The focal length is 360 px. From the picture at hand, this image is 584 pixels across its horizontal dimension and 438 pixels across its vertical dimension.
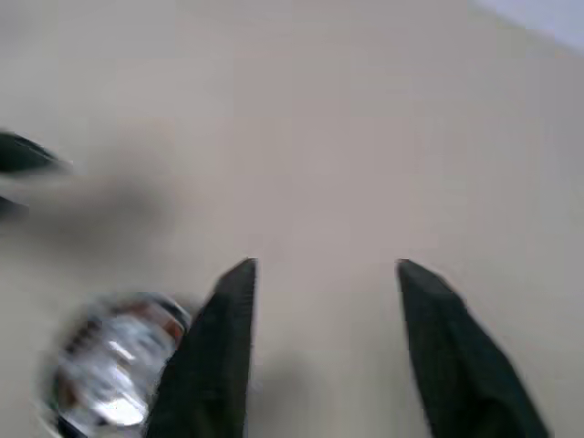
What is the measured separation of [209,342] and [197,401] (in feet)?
0.038

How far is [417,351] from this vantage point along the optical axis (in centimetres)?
8.2

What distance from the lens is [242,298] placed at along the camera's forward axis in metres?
0.083

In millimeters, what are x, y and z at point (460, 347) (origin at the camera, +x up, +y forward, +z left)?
(-23, 65, -32)

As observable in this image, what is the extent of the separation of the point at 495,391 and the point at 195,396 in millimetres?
50

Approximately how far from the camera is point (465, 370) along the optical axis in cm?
6.3

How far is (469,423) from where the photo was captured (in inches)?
2.53

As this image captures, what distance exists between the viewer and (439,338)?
7.3 cm

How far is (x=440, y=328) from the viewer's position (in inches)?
2.88

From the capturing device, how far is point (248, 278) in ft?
0.296

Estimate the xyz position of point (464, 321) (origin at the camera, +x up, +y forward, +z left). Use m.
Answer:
(-0.020, 0.070, -0.035)

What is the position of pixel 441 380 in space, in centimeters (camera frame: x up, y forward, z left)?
(-3.3, 7.2, -3.1)

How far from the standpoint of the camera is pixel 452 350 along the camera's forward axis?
6.8 cm

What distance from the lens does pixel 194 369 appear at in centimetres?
6.3
